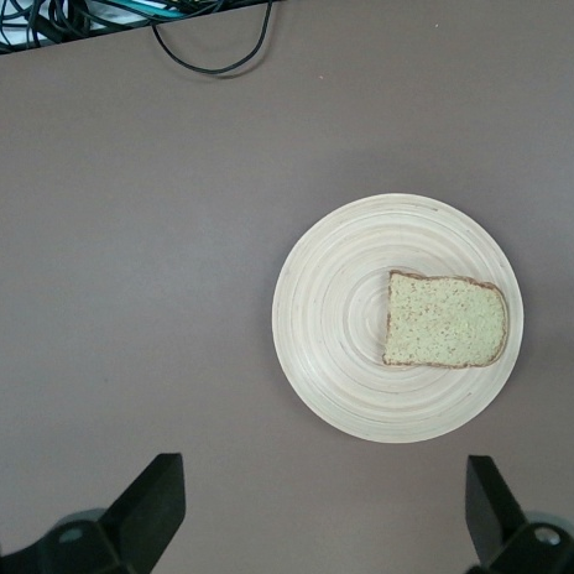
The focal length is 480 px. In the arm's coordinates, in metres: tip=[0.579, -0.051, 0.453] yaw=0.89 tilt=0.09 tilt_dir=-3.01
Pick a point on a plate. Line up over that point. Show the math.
Plate: at (327, 359)
Spot straight below the gripper: (370, 341)
Error right in the picture ≈ -0.055 m
Error up in the picture ≈ -0.020 m
Picture right, in the arm's axes = (cos(yaw), sin(yaw)) = (cos(0.89), sin(0.89)) = (0.629, 0.777)
Picture up, in the arm's axes = (-sin(yaw), cos(yaw)) = (-0.777, 0.629)
Move = error right × picture right + error up × picture up = -0.055 × (0.629, 0.777) + (-0.020) × (-0.777, 0.629) = (-0.019, -0.055) m
New position = tip + move = (0.579, -0.051) + (-0.019, -0.055) = (0.560, -0.106) m
Length of the move = √((-0.019)² + (-0.055)²) = 0.058 m
Lined up before the move (within 0.02 m)? 0.058 ≥ 0.02, so no
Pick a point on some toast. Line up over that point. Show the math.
Toast: at (445, 322)
Spot straight below the gripper: (370, 341)
Error right in the picture ≈ 0.091 m
Error up in the picture ≈ 0.025 m
Picture right, in the arm's axes = (cos(yaw), sin(yaw)) = (cos(0.89), sin(0.89)) = (0.629, 0.777)
Picture up, in the arm's axes = (-sin(yaw), cos(yaw)) = (-0.777, 0.629)
Move = error right × picture right + error up × picture up = 0.091 × (0.629, 0.777) + 0.025 × (-0.777, 0.629) = (0.038, 0.086) m
New position = tip + move = (0.579, -0.051) + (0.038, 0.086) = (0.617, 0.035) m
Length of the move = √(0.038² + 0.086²) = 0.094 m
Lined up before the move (within 0.02 m)? 0.094 ≥ 0.02, so no
